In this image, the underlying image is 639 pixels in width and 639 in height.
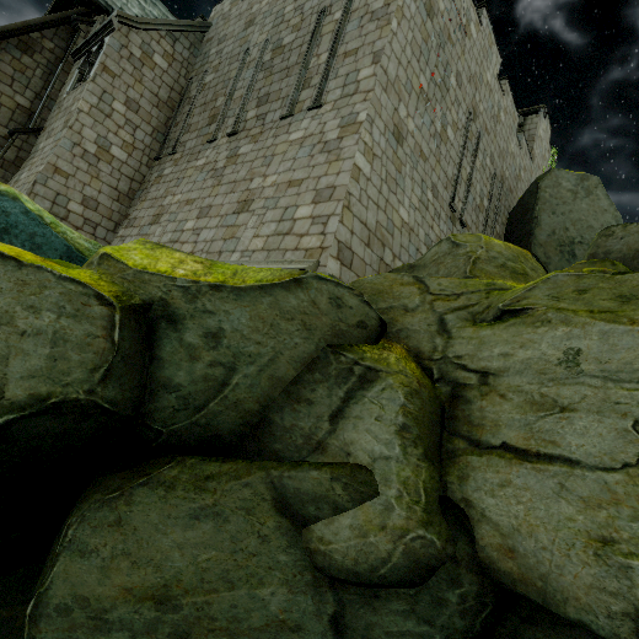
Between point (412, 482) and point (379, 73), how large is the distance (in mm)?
8566

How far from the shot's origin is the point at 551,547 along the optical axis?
2516 millimetres

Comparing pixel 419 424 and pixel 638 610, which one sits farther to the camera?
pixel 419 424

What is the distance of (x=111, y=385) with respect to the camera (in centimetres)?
307

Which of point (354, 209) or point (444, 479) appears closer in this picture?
point (444, 479)

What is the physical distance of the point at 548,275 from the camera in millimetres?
3828

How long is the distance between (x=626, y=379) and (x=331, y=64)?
1001 cm

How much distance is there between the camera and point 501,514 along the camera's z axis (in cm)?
287

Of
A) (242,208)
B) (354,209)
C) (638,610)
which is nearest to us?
(638,610)

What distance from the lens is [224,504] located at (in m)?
3.34

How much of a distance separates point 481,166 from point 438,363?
1215 centimetres

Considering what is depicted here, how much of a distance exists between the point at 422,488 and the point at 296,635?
1.47 m

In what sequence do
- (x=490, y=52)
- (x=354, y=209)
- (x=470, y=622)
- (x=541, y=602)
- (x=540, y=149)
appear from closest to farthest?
(x=541, y=602), (x=470, y=622), (x=354, y=209), (x=490, y=52), (x=540, y=149)

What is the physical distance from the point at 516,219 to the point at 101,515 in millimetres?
16894

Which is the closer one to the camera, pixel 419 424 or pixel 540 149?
pixel 419 424

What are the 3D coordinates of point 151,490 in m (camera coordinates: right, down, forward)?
(-1.37, 1.40, 3.32)

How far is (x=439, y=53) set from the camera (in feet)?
34.6

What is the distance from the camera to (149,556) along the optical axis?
3088mm

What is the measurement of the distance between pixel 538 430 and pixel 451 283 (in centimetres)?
210

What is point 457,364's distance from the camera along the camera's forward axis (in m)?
3.96

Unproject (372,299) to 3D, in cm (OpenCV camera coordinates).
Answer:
(68, -26, 491)

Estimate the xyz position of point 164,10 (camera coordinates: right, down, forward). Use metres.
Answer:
(-8.21, -16.43, 20.82)

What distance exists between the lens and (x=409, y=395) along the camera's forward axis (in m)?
3.65
